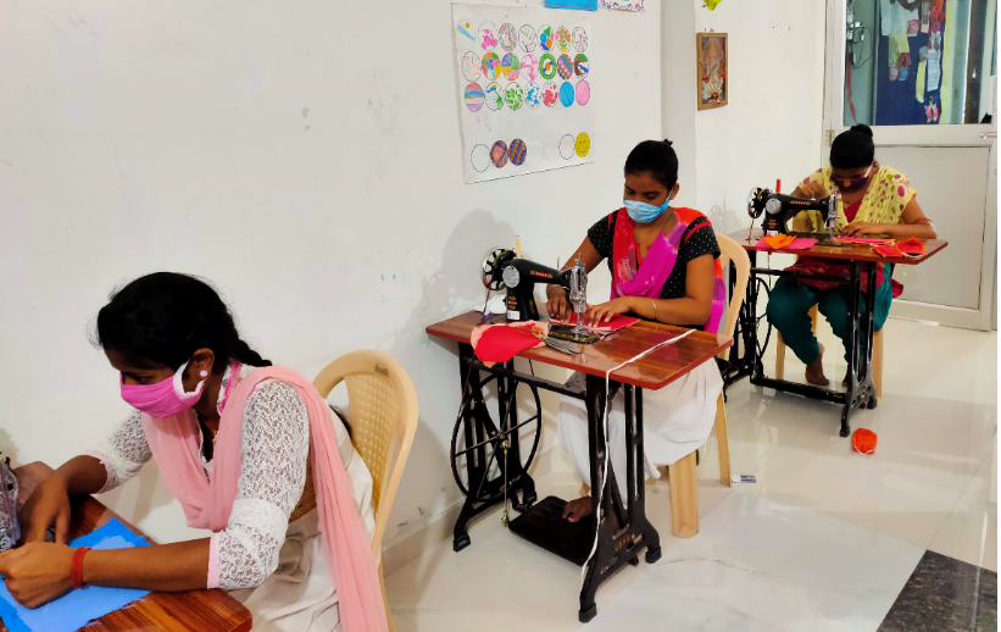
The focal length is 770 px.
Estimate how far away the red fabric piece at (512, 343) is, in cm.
221.9
